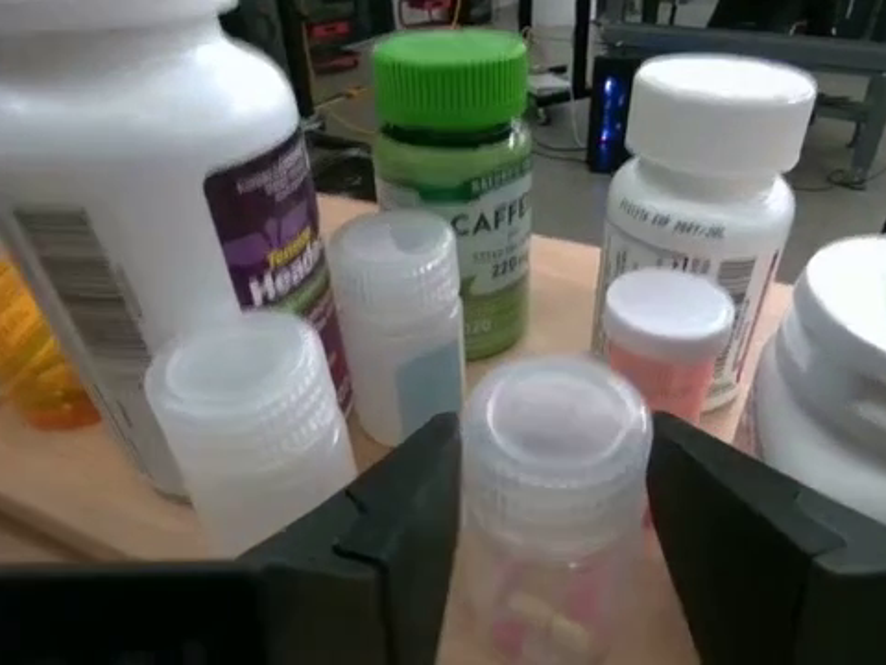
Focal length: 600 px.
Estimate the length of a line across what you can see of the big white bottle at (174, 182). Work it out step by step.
Physical size ≈ 6.1 cm
Opposite edges: (20, 267), (298, 114)
Size in the image = sqrt((298 - 20)^2 + (267 - 114)^2) = 317 px
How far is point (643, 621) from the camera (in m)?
0.129
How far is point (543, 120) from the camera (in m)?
3.109
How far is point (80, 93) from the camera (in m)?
0.100
